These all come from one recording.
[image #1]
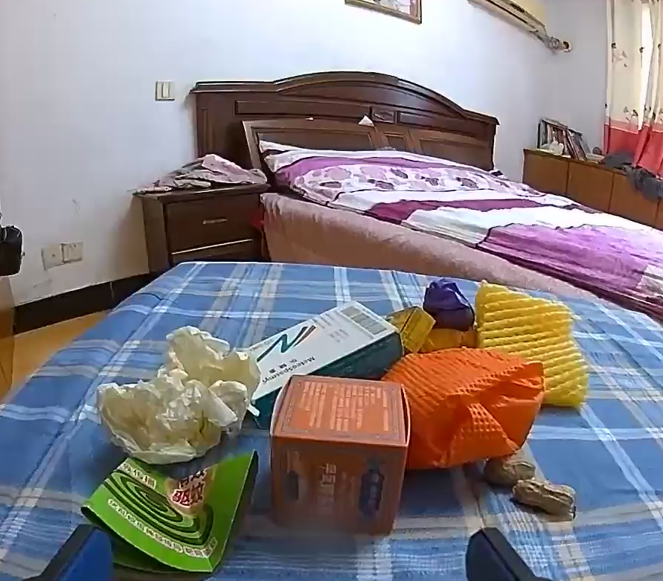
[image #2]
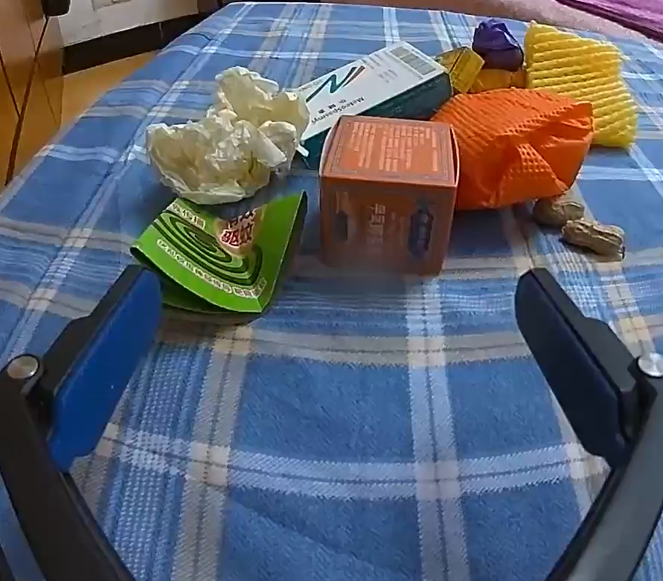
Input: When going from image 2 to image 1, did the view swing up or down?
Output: up
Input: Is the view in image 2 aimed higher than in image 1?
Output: no
